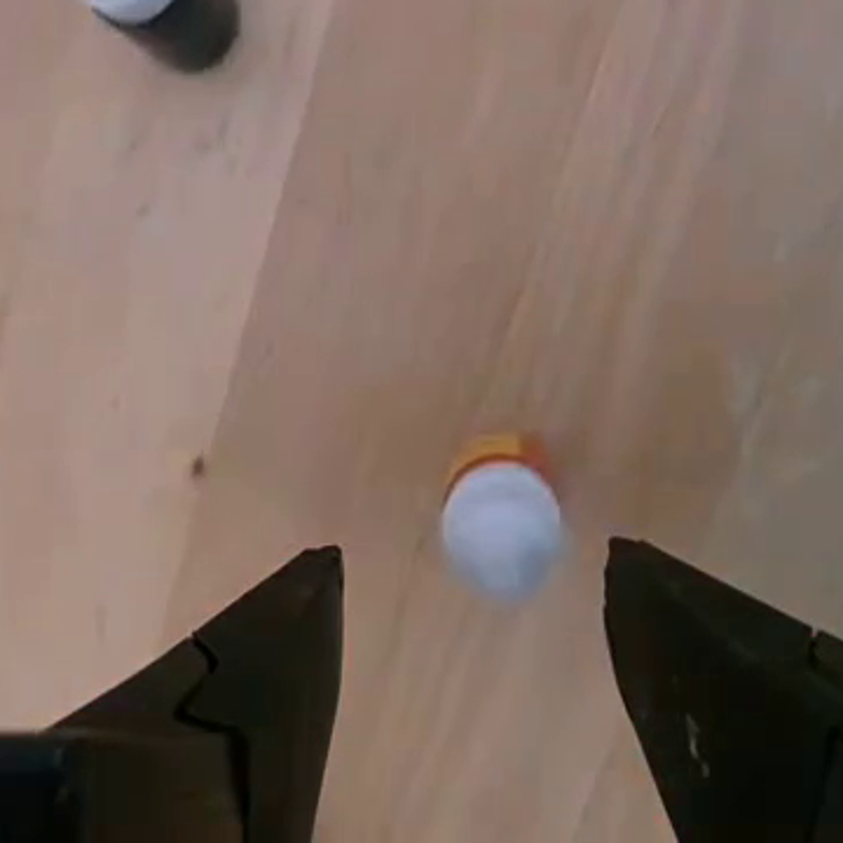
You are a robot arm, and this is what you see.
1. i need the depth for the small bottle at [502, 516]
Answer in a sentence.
The photo places the small bottle at [502, 516] at a depth of 10.7 centimetres.
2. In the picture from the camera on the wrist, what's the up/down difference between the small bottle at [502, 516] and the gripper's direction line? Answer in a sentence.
The vertical component of the small bottle at [502, 516]'s offset from the gripper axis, in the wrist image, is 0.7 centimetres up.
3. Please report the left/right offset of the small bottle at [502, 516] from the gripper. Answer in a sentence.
The lateral offset of the small bottle at [502, 516] from the gripper fingertips is 0.5 centimetres to the right.
